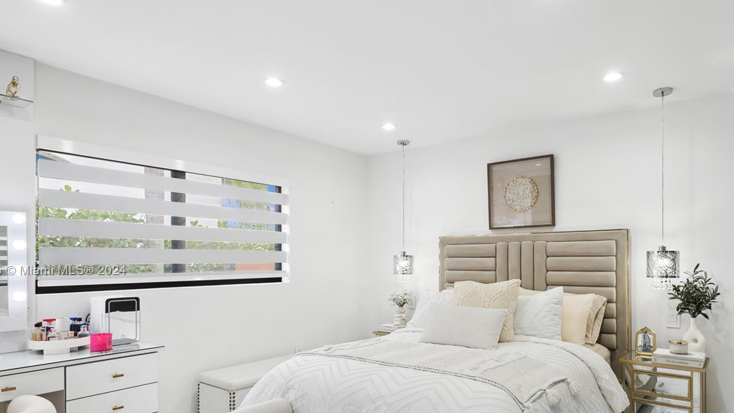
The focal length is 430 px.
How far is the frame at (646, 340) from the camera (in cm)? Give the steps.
Opposite edges: (645, 327), (645, 356)
True span: about 21.2 cm
Span in the image = 356 - 327 = 29 px
Depth = focal length * true span / span in the image = 430 * 21.2 / 29 = 314.3 cm
